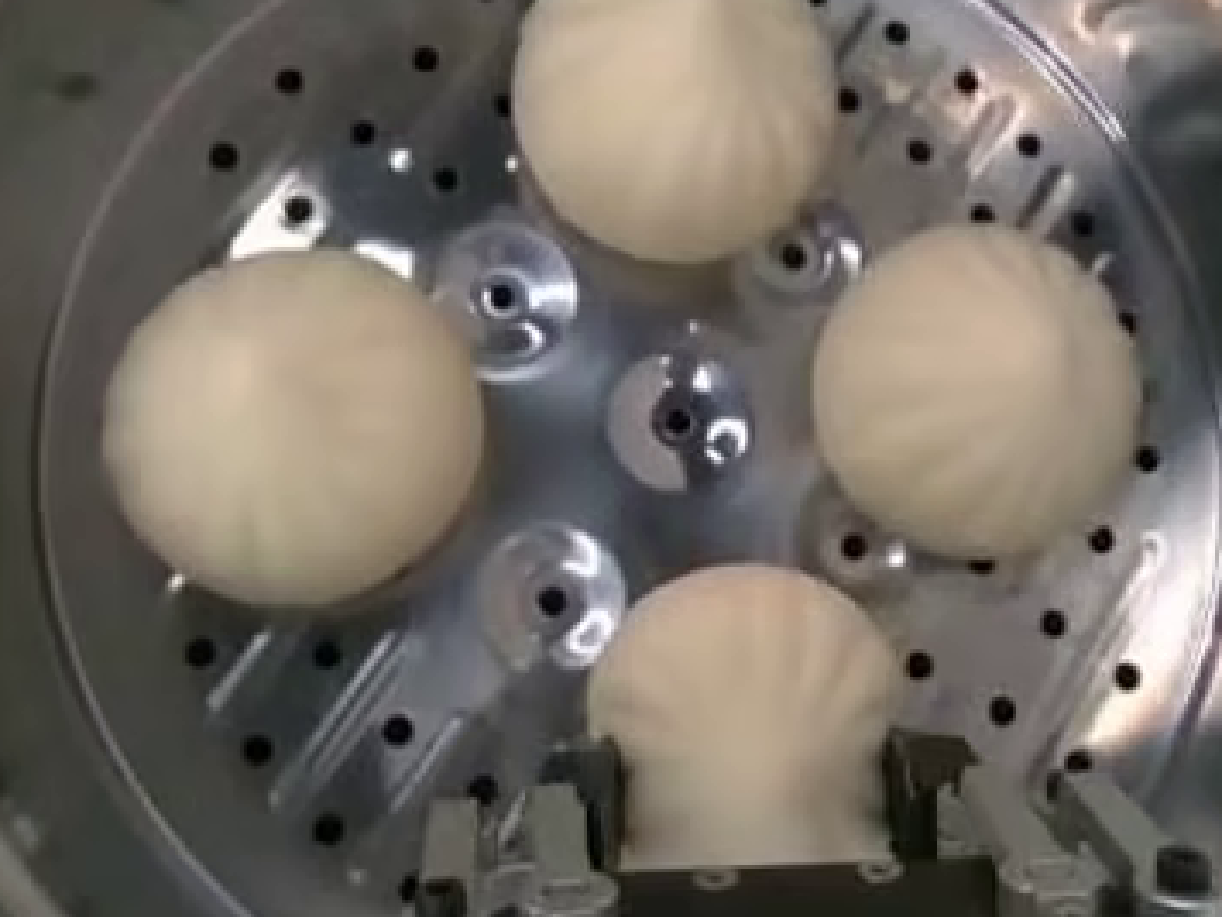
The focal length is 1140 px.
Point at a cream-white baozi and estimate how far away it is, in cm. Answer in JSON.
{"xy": [976, 369], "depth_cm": 23.1}
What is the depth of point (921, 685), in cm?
26.4
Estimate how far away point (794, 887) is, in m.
0.158
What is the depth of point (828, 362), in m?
0.251
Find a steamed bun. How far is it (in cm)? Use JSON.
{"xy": [290, 406], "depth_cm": 21.1}
